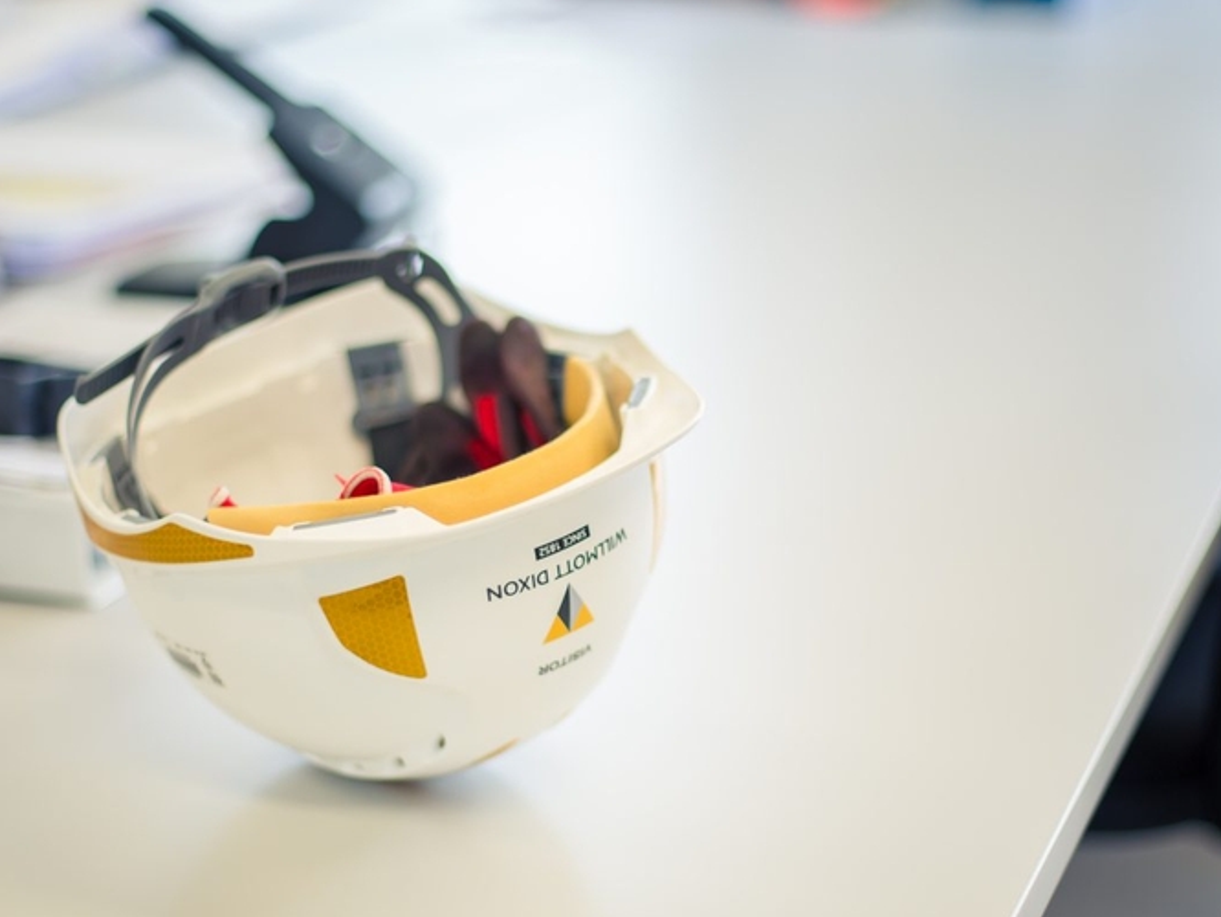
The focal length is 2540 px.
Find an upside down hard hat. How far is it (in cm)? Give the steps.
Position in the image: (378, 563)
Edge pixels: (63, 413), (631, 604)
Size in pixels = sqrt((631 - 63)^2 + (604 - 413)^2) = 599 px
Physical size: about 23.6 cm
Depth = focal length * physical size / size in pixels = 2540 * 23.6 / 599 = 100.1 cm
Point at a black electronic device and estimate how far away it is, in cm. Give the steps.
Position in the image: (316, 162)
Edge pixels: (147, 15), (376, 241)
Size in pixels = sqrt((376 - 147)^2 + (241 - 15)^2) = 322 px
Physical size: about 17.5 cm
Depth = focal length * physical size / size in pixels = 2540 * 17.5 / 322 = 138.0 cm
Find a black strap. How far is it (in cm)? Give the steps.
Position in the image: (255, 303)
Edge pixels: (77, 400), (435, 263)
Size in pixels = sqrt((435 - 77)^2 + (400 - 263)^2) = 383 px
Physical size: about 16.0 cm
Depth = focal length * physical size / size in pixels = 2540 * 16.0 / 383 = 106.1 cm
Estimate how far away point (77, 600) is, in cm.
120.0
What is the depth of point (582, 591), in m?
0.993
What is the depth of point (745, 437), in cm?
134.6
